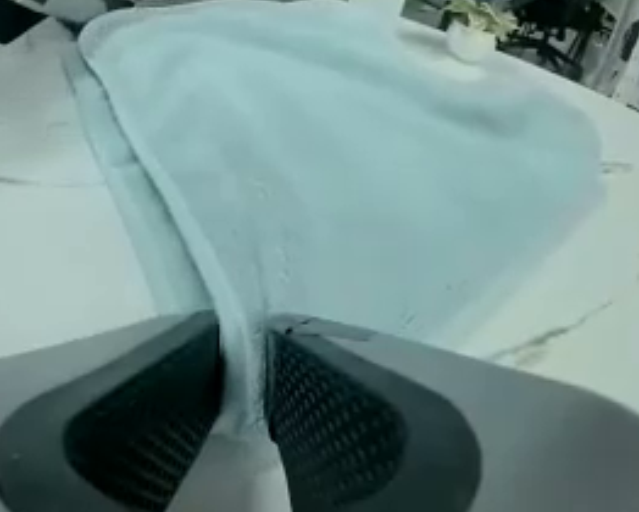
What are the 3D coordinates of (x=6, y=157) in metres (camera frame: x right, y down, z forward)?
(-0.165, -0.042, 0.148)

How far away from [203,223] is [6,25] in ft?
0.86

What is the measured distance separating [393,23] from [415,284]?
14.23 inches

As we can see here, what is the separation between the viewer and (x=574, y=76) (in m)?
2.15

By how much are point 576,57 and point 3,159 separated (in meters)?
3.18

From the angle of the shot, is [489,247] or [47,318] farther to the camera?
[489,247]

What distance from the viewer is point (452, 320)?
16.1 cm

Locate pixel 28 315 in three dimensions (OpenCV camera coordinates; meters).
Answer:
(-0.101, 0.028, 0.111)

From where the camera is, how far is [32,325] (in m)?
0.11

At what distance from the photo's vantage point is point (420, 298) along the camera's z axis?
0.507 ft

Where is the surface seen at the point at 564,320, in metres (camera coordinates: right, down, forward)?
(0.113, 0.035, 0.167)

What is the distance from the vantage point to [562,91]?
0.41 meters

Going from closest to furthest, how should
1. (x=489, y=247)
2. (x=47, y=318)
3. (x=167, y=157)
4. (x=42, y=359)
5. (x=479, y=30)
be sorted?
(x=42, y=359), (x=47, y=318), (x=167, y=157), (x=489, y=247), (x=479, y=30)

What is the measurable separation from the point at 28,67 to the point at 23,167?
13.1 centimetres

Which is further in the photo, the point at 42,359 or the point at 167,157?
the point at 167,157

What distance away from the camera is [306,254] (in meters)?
0.15

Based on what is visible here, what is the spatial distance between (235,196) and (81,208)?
0.07m

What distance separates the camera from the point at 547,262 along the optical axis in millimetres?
187

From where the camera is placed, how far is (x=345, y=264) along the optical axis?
0.15 m

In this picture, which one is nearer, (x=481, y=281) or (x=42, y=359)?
(x=42, y=359)

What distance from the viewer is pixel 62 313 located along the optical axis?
11.6 centimetres

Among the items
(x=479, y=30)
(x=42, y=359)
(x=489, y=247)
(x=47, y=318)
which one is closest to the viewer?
(x=42, y=359)

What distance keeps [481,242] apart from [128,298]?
15.7 centimetres
